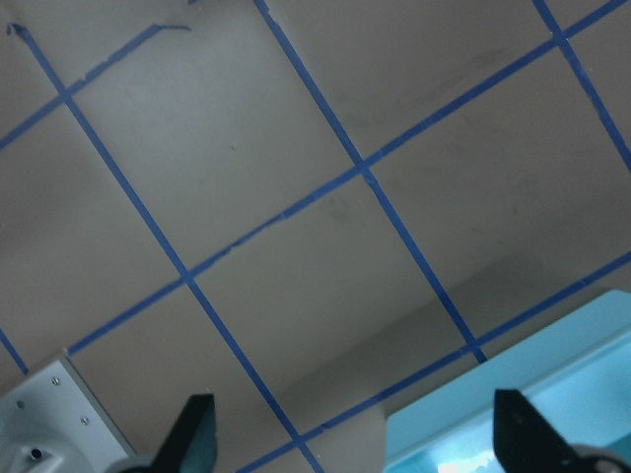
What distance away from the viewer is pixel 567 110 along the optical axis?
474mm

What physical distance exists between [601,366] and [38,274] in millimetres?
665

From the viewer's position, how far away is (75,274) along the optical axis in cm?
54.6

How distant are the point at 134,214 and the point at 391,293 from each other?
31.1 cm

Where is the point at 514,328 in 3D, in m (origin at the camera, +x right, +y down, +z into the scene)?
(0.217, 0.107, 0.513)

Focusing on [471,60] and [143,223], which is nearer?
[471,60]

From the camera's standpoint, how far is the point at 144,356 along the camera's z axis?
55.4 cm

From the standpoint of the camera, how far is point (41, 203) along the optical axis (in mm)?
536

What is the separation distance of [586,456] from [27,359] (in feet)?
2.098

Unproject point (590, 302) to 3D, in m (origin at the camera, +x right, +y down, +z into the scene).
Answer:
(0.296, 0.076, 0.501)

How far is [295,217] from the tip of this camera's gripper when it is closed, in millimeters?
366

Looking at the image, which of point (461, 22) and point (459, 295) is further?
point (459, 295)

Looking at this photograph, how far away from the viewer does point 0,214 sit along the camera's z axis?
54.2cm

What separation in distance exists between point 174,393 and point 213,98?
1.169 feet

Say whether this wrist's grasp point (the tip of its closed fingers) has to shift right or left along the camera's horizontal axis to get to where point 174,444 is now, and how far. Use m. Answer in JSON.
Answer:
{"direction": "left", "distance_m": 0.048}

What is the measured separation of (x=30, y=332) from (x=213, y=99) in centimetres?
36.8

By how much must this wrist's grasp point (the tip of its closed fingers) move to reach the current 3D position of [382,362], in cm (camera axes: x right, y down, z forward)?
(6.0, 9.0, 37.2)

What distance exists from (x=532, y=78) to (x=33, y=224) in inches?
23.09

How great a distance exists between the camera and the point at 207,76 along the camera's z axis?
499 mm

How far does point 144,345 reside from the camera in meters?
0.552

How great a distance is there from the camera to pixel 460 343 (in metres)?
0.521

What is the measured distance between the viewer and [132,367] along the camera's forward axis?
0.558 meters

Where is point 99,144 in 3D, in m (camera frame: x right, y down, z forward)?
(-0.254, -0.102, 0.520)

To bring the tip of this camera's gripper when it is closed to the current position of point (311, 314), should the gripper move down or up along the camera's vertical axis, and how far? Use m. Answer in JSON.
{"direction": "down", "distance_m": 0.035}

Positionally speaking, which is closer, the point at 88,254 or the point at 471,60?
the point at 471,60
